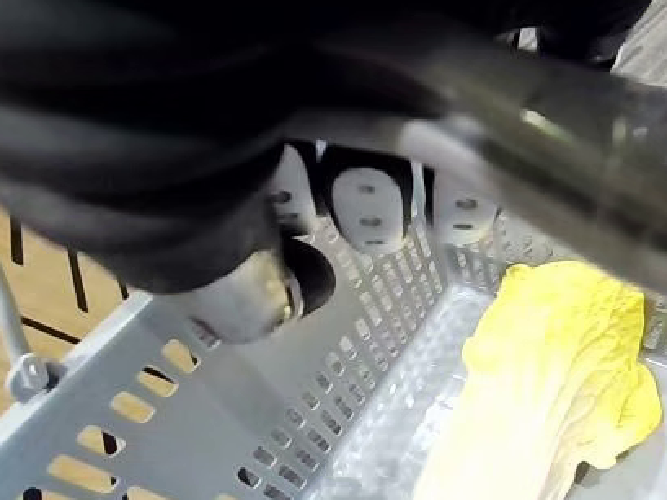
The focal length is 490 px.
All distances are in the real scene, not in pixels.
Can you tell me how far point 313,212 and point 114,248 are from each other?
40 mm

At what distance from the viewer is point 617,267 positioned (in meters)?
0.059

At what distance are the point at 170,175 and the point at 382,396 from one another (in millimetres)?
300

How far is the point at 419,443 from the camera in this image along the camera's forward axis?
1.006 feet

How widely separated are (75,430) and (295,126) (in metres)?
0.160

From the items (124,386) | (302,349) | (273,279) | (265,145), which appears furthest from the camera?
(302,349)

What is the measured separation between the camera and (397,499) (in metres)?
0.292

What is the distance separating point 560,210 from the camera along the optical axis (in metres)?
0.059

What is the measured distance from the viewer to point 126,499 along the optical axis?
8.16 inches

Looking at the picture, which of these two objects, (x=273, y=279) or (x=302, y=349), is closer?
(x=273, y=279)

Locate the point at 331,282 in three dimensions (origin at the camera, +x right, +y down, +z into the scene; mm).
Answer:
(0, 8, 121)

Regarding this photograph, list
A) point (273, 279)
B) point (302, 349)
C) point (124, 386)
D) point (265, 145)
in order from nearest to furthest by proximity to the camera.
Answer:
point (265, 145) < point (273, 279) < point (124, 386) < point (302, 349)

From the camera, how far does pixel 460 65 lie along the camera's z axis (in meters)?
0.060

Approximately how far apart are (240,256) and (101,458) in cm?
15.2

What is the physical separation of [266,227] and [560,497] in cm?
23.0

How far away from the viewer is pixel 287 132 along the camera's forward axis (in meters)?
0.071

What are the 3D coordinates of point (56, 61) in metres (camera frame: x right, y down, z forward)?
(-0.026, -0.018, 0.050)

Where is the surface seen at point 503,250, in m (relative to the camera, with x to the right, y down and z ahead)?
(0.110, 0.000, 0.312)

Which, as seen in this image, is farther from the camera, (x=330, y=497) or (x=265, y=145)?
(x=330, y=497)

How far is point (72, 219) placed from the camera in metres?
0.067

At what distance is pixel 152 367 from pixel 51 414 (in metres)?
0.037

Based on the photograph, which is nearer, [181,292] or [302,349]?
[181,292]

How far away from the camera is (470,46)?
6.0cm
